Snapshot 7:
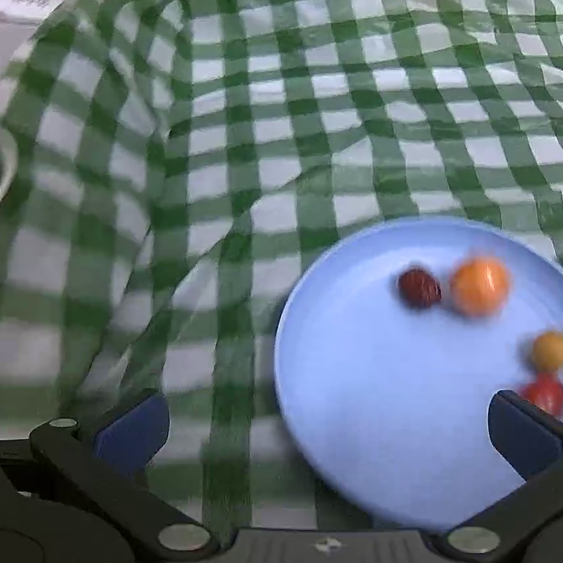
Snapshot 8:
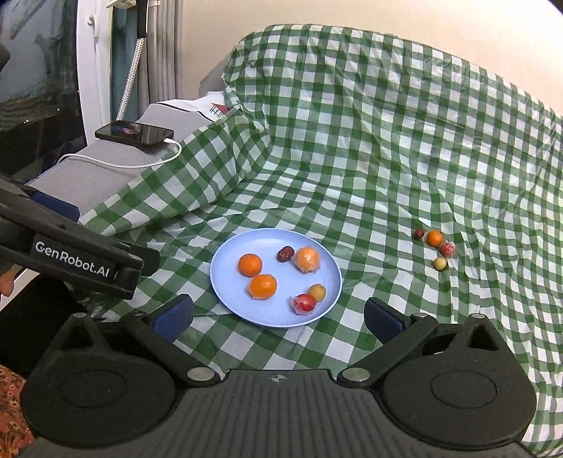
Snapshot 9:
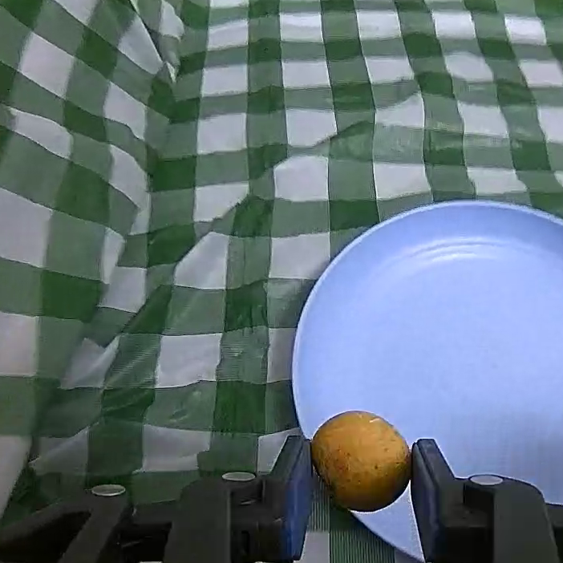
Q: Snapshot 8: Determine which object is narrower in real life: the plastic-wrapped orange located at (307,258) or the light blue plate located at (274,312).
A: plastic-wrapped orange
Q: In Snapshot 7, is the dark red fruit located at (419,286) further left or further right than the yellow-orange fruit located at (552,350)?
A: left
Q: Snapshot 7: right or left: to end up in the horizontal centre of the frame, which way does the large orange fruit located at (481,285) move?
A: left
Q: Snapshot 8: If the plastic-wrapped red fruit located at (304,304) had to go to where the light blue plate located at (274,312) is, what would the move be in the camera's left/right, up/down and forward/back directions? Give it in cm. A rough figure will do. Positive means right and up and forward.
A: [-4, -1, 1]
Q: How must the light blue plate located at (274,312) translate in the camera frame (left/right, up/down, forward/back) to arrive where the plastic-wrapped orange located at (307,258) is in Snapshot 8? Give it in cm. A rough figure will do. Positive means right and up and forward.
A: [5, 7, 5]
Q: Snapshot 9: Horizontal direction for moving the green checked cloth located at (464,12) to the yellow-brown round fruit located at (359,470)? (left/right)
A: left
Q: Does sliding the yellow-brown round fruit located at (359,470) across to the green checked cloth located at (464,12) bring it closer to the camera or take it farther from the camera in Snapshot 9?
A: farther
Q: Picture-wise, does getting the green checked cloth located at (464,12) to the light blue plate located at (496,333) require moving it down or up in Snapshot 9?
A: down
